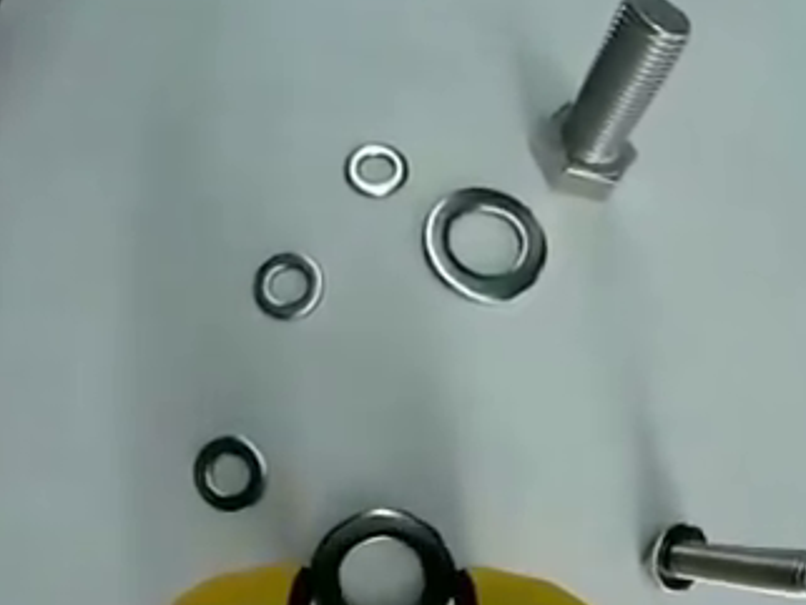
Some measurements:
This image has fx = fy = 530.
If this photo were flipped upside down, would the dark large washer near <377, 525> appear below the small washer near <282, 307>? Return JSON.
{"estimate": "no"}
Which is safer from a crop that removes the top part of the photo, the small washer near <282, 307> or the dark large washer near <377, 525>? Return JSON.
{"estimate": "the dark large washer"}
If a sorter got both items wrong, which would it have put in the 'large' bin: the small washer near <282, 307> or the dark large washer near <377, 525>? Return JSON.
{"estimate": "the small washer"}
